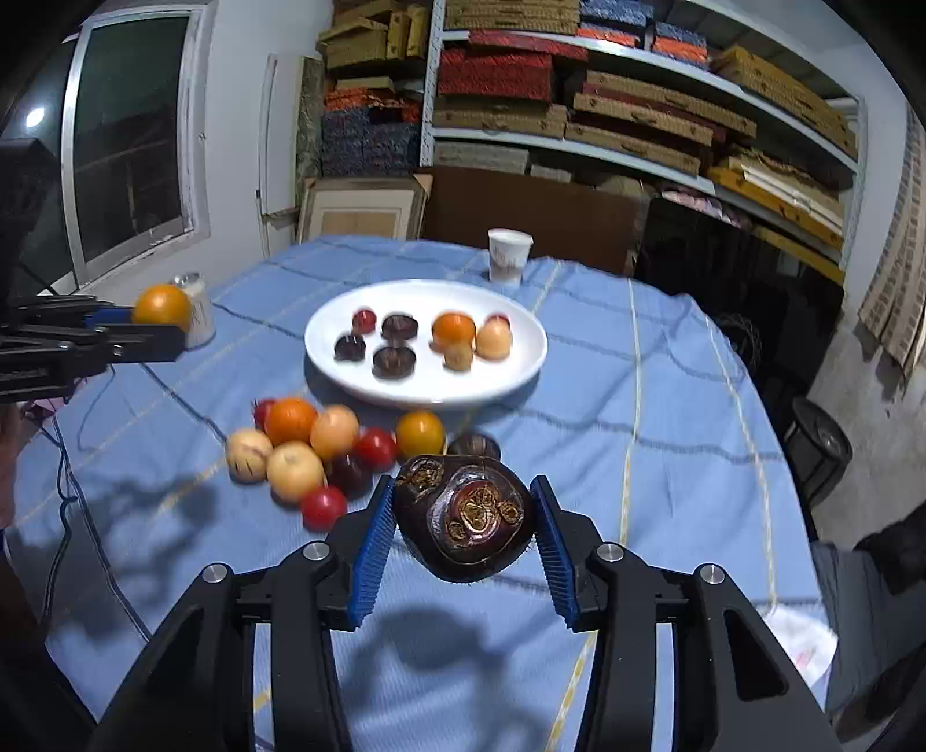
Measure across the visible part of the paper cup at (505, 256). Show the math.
Actual size: about 6.1 cm
Opposite edges: (489, 256), (527, 256)
Size in pixels = 527 - 489 = 38 px
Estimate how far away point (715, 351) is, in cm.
45.4
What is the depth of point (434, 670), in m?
0.151
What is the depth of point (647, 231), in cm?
105.7
